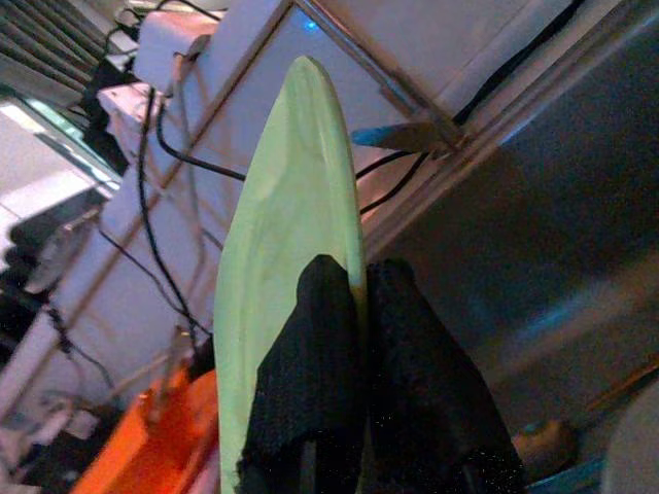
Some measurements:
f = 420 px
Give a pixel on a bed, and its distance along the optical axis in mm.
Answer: I can't find the bed in this picture.
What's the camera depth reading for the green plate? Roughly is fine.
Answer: Looks like 170 mm.
